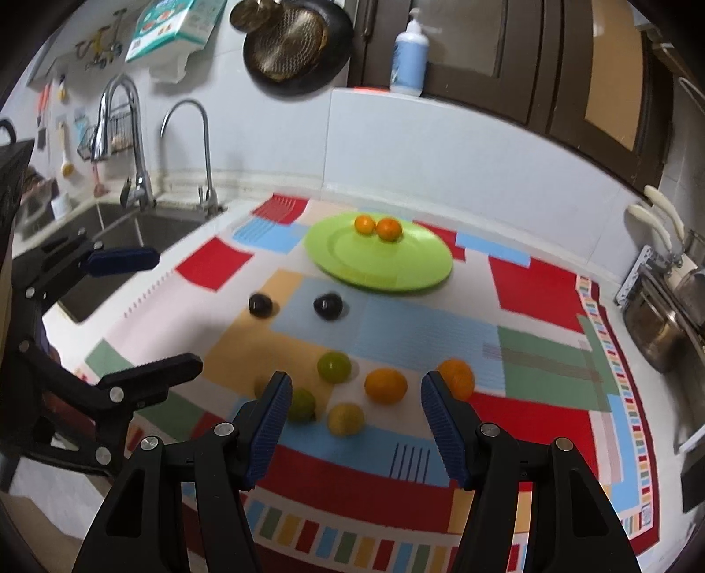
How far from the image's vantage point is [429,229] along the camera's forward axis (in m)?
0.47

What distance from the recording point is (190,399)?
193 mm

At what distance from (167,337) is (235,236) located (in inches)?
8.23

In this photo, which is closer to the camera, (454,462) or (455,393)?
(454,462)

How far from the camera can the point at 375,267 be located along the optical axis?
37.0cm

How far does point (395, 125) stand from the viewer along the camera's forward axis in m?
0.39

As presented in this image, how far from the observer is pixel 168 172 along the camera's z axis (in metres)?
0.56

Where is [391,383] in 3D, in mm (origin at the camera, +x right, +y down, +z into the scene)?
(28, 63, 207)

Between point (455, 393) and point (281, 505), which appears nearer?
point (281, 505)

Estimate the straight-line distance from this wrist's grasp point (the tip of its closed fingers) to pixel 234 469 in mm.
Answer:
78

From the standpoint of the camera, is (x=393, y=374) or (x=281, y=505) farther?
(x=393, y=374)

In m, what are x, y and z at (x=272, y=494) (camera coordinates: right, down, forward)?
(-0.059, 0.134, 0.149)

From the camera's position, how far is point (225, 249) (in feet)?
1.20

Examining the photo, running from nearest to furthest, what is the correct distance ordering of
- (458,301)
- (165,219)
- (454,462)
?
(454,462), (458,301), (165,219)

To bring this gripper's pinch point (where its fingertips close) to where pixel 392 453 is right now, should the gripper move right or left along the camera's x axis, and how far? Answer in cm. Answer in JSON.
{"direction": "right", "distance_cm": 2.7}

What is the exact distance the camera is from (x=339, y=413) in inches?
7.37

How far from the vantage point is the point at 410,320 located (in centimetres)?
30.3

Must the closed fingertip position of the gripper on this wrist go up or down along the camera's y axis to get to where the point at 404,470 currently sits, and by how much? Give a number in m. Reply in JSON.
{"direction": "down", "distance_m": 0.090}

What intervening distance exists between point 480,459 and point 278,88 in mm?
563

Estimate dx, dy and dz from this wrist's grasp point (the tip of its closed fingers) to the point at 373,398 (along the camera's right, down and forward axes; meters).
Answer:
(0.013, 0.041, 0.083)

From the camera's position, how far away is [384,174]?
1.501ft

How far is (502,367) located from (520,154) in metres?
0.36

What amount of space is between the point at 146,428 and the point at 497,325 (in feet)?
1.30

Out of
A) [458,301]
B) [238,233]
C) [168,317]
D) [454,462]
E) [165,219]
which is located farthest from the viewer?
[165,219]

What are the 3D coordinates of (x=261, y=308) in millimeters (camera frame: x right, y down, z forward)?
(-97, 6, 266)

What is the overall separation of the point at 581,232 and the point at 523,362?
350 millimetres

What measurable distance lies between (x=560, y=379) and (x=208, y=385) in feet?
1.25
